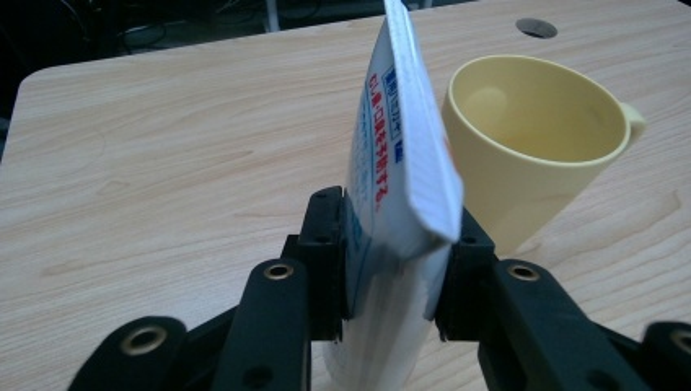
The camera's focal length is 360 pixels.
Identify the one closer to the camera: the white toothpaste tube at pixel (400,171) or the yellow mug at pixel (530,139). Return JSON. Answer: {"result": "white toothpaste tube"}
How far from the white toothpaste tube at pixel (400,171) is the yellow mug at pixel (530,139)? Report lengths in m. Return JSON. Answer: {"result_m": 0.19}
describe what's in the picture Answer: A black gripper is holding a white tube with red and blue printed text over a light wood-grain table, with a yellow mug beside it.
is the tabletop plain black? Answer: No, it's light wood-grain.
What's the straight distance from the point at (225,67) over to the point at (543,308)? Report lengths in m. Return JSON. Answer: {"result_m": 0.36}
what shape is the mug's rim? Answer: The mug's rim is round.
